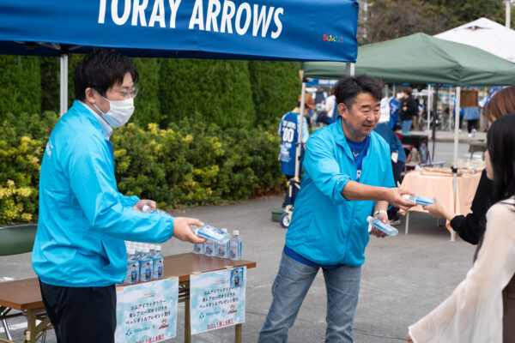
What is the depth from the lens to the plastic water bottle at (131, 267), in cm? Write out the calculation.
Edge pixels: (133, 247), (128, 284)
Actual size across the view ≈ 21.3 cm
Apparent size = sqrt((133 - 128)^2 + (284 - 247)^2) = 37 px
Focal length ≈ 670 px
Distance from the camera = focal length * actual size / apparent size = 670 * 21.3 / 37 = 385.7 cm
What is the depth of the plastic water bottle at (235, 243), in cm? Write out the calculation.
Edge pixels: (235, 229), (235, 260)
Actual size across the view ≈ 20.8 cm
Apparent size = 260 - 229 = 31 px
Distance from the camera = focal length * actual size / apparent size = 670 * 20.8 / 31 = 449.5 cm
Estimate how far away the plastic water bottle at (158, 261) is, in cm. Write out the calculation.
Edge pixels: (158, 244), (158, 278)
Actual size across the view ≈ 20.4 cm
Apparent size = 278 - 244 = 34 px
Distance from the camera = focal length * actual size / apparent size = 670 * 20.4 / 34 = 402.0 cm
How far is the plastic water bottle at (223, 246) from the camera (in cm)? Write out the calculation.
Edge pixels: (223, 228), (222, 257)
Actual size across the view ≈ 20.4 cm
Apparent size = sqrt((223 - 222)^2 + (257 - 228)^2) = 29 px
Distance from the camera = focal length * actual size / apparent size = 670 * 20.4 / 29 = 471.3 cm
